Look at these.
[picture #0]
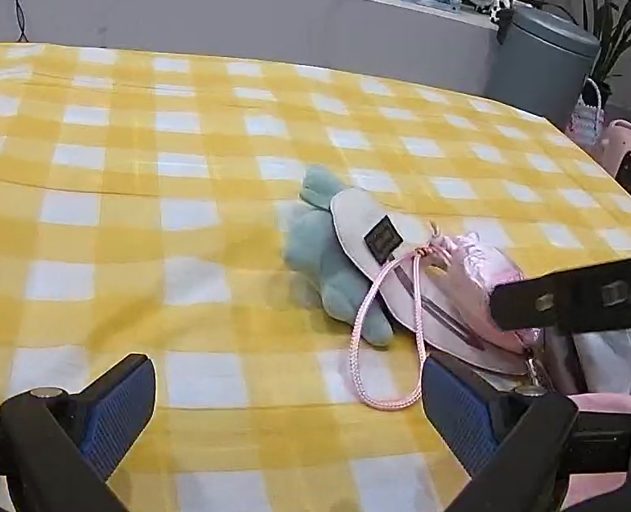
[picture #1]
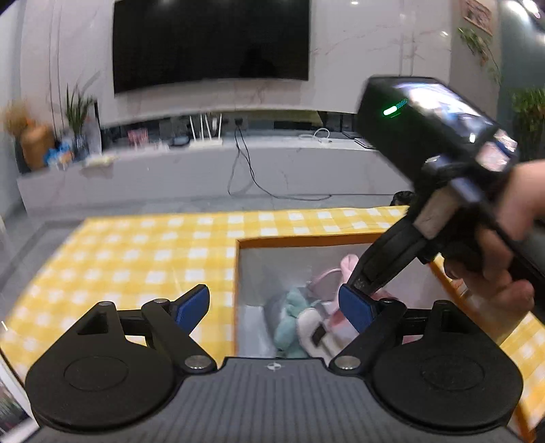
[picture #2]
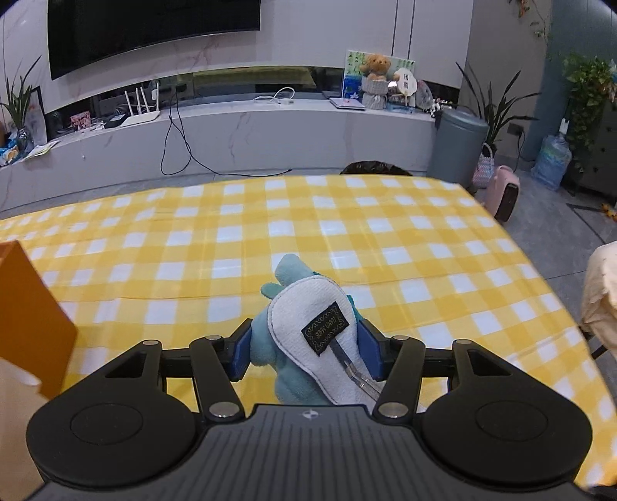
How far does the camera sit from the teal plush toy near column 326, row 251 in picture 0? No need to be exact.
The distance between the camera and the teal plush toy near column 326, row 251 in picture 0 comes out to 255 mm.

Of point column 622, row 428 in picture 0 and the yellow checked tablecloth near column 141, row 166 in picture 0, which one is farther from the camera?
Checking the yellow checked tablecloth near column 141, row 166 in picture 0 against point column 622, row 428 in picture 0, the farther from the camera turns out to be the yellow checked tablecloth near column 141, row 166 in picture 0.

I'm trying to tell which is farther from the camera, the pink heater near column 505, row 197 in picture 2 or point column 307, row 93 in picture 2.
For the pink heater near column 505, row 197 in picture 2 versus point column 307, row 93 in picture 2, the deeper object is point column 307, row 93 in picture 2.

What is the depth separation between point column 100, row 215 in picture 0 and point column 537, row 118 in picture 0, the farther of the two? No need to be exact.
Behind point column 100, row 215 in picture 0, at a greater camera distance, sits point column 537, row 118 in picture 0, by 301 mm.

